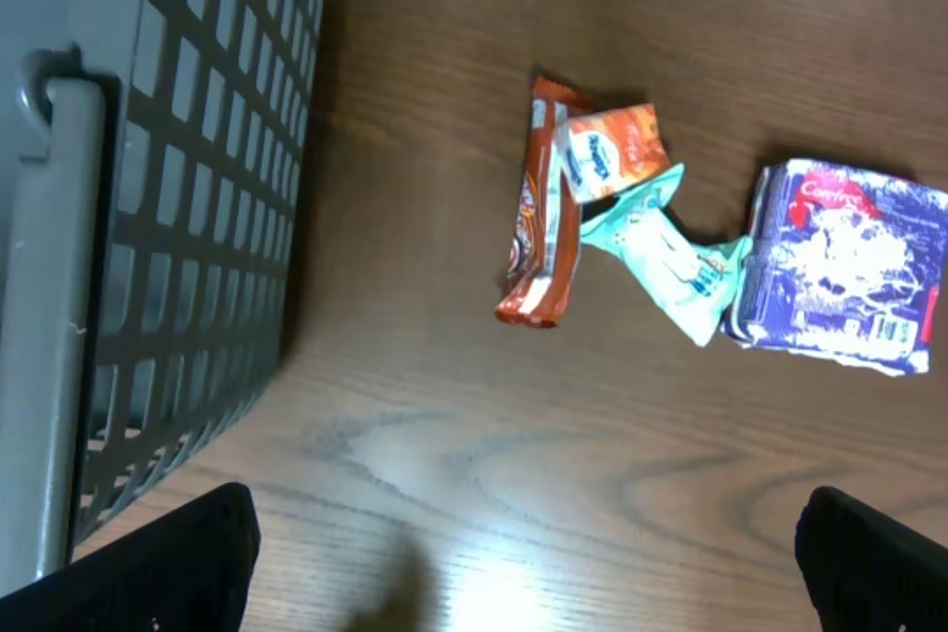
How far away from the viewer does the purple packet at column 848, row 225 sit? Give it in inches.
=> About 14.3 inches.
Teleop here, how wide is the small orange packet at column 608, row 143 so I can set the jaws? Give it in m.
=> 0.051 meters, roughly.
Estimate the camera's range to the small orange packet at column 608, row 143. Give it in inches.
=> Approximately 14.4 inches.
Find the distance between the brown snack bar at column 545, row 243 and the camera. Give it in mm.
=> The camera is 380 millimeters from the brown snack bar at column 545, row 243.
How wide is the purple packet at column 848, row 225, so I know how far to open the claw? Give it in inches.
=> 4.9 inches wide.
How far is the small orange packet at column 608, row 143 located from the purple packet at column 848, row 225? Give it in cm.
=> Just about 16.3 centimeters.
